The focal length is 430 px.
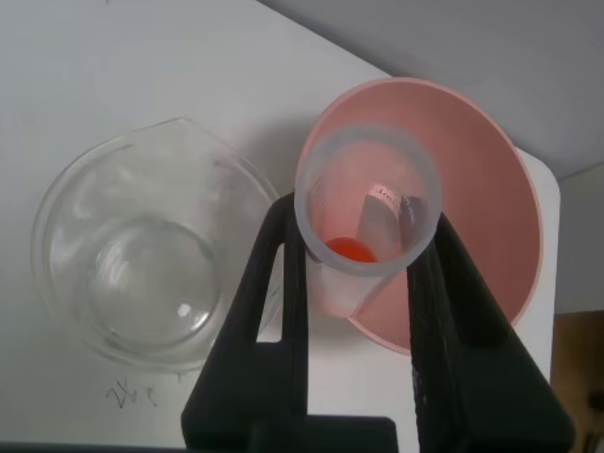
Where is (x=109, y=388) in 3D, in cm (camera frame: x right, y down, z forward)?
(-9.4, 7.9, 21.0)

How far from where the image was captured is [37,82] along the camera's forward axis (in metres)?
0.235

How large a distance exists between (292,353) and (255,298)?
1.7 centimetres

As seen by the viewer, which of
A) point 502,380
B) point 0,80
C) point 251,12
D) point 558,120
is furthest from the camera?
point 558,120

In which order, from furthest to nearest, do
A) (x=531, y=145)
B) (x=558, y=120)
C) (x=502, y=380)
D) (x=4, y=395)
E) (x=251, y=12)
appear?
(x=531, y=145) → (x=558, y=120) → (x=251, y=12) → (x=4, y=395) → (x=502, y=380)

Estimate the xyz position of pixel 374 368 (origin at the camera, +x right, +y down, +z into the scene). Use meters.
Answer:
(0.046, 0.088, 0.263)

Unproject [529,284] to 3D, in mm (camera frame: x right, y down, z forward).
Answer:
(128, 32, 233)

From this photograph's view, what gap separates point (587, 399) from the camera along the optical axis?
960 millimetres

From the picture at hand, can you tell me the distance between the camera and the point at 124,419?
0.686 feet

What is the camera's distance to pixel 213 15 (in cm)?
28.6

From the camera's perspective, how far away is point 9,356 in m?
0.200

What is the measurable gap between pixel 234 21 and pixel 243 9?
0.013 m

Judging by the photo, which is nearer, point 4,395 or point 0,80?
point 4,395

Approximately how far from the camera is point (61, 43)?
245 millimetres

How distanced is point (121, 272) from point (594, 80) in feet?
1.068

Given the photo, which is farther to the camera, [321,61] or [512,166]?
[321,61]

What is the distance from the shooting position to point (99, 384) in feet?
0.686

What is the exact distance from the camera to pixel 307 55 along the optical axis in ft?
1.004

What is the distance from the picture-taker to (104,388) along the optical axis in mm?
210

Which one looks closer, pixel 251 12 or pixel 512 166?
pixel 512 166

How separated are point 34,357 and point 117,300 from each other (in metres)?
0.043

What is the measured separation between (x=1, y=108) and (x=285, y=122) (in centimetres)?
15.7

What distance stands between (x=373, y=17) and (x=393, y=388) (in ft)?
0.807
